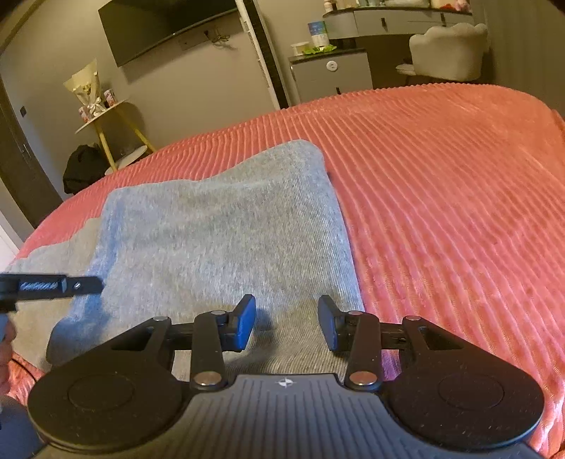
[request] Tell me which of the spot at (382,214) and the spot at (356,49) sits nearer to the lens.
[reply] the spot at (382,214)
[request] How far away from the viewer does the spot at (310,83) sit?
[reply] 119.3 cm
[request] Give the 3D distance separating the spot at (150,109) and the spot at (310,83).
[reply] 122.0 cm
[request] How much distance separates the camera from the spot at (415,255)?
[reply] 18.0 cm
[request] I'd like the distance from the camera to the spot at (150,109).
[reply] 159.9 cm
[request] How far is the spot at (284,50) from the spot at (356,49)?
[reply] 49.5 cm
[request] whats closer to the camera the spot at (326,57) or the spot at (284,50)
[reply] the spot at (326,57)
